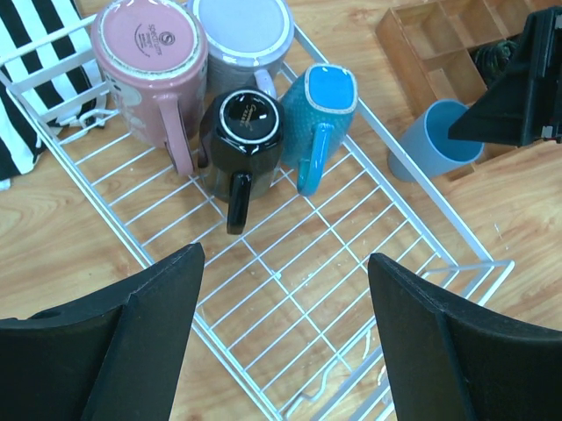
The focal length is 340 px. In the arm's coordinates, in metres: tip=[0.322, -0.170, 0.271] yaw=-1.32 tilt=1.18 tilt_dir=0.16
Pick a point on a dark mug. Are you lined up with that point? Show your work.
Dark mug: pixel (241, 132)
Where the gripper would land if it went straight down: (237, 292)
Gap right in the picture ≈ -0.017 m
Gap up in the picture ≈ 0.112 m
Picture right, in the arm's axes = (cos(yaw), sin(yaw)) = (cos(-1.32), sin(-1.32)) = (0.248, -0.969)
Picture up, in the arm's axes = (-sin(yaw), cos(yaw)) = (0.969, 0.248)
Move = gap right × picture right + gap up × picture up = -0.017 × (0.248, -0.969) + 0.112 × (0.969, 0.248) = (0.104, 0.044) m
Target = tip + move = (0.322, -0.170) + (0.104, 0.044) = (0.426, -0.126) m
Length of the move = √(0.104² + 0.044²) = 0.113 m
Lined up (within 0.02 m)? 0.113 ≥ 0.02, so no
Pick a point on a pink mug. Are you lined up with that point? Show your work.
Pink mug: pixel (150, 53)
Where the gripper would land if it went straight down: (237, 292)
Gap right in the picture ≈ -0.090 m
Gap up in the picture ≈ 0.164 m
Picture right, in the arm's axes = (cos(yaw), sin(yaw)) = (cos(-1.32), sin(-1.32)) = (0.248, -0.969)
Picture up, in the arm's axes = (-sin(yaw), cos(yaw)) = (0.969, 0.248)
Move = gap right × picture right + gap up × picture up = -0.090 × (0.248, -0.969) + 0.164 × (0.969, 0.248) = (0.137, 0.128) m
Target = tip + move = (0.322, -0.170) + (0.137, 0.128) = (0.459, -0.042) m
Length of the move = √(0.137² + 0.128²) = 0.187 m
Lined up (within 0.02 m)? 0.187 ≥ 0.02, so no
